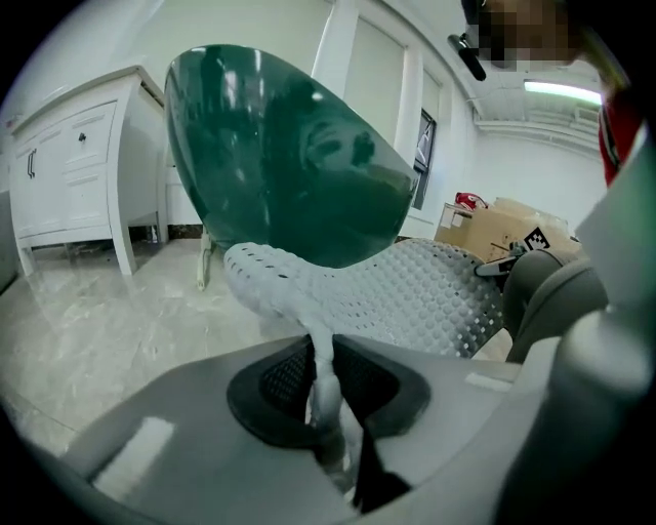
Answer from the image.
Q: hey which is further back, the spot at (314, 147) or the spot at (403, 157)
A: Given the spot at (314, 147) and the spot at (403, 157), the farther one from the lens is the spot at (403, 157).
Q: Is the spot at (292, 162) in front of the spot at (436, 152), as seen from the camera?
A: yes
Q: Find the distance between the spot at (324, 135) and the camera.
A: The distance between the camera and the spot at (324, 135) comes out to 30.9 cm.
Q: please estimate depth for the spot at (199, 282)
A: In camera coordinates, the spot at (199, 282) has a depth of 40.3 cm.
